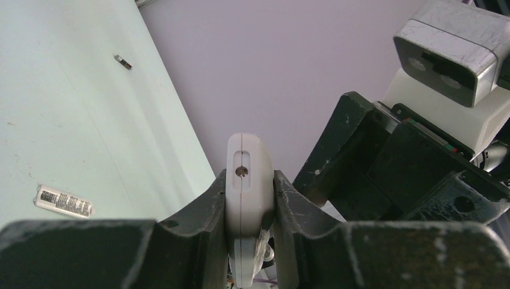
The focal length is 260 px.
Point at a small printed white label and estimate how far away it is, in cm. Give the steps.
Location: (53, 200)
Opposite edges: (61, 212), (67, 193)
Apparent span = √((67 - 61)² + (212 - 193)²) = 20 px
Real span ≈ 2.1 cm
Depth = focal length × real span / apparent span = 260 × 2.1 / 20 = 27.3 cm
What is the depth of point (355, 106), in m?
0.157
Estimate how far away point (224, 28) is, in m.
0.823
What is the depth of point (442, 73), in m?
0.118
